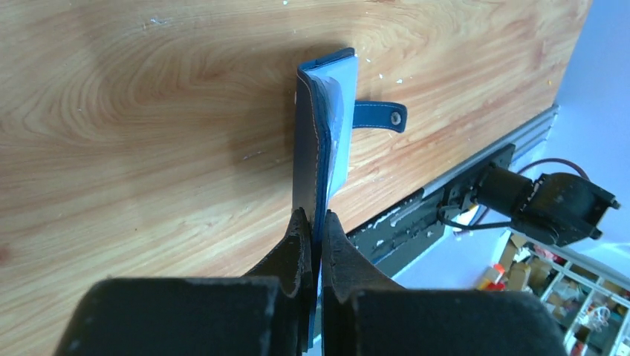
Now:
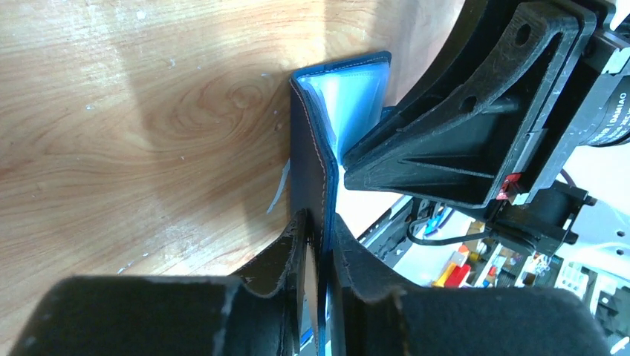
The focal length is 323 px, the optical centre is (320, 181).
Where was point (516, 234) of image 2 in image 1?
[542, 222]
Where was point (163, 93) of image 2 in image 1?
[286, 48]
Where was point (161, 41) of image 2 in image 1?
[291, 18]
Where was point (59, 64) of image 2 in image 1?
[247, 23]
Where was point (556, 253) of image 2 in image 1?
[578, 243]
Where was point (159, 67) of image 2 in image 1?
[287, 33]
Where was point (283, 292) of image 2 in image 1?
on the gripper
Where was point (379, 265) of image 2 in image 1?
on the gripper
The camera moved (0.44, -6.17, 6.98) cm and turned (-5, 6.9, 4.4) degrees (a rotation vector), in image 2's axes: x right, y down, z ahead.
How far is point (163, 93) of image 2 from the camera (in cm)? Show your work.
Match in image 1: (286, 48)
Lens distortion: small
With the camera's turn undone = (286, 48) rotated by (5, -6.9, -4.4) degrees = (232, 15)
Parallax in y = 15 − 93 = -78 px
Pixels from centre = 15 − 181 = -166 px
Depth = (focal length × move down − pixels from centre × move ahead) ÷ parallax = (323 × (-6.17) − (-166) × 6.98) ÷ (-78) = (-1992.91 − (-1158.68)) ÷ (-78) = -834.23 ÷ (-78) = 10.7 cm
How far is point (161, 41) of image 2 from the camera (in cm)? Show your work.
Match in image 1: (291, 18)
Lens distortion: small
With the camera's turn undone = (291, 18) rotated by (5, -6.9, -4.4) degrees = (234, -19)
Parallax in x = 234 − 161 = 73 px
Pixels from centre = 234 − 320 = -86 px
Depth = (focal length × move right − pixels from centre × move ahead) ÷ parallax = (323 × 0.44 − (-86) × 6.98) ÷ 73 = (142.12 − (-600.28)) ÷ 73 = 742.4 ÷ 73 = 10.2 cm
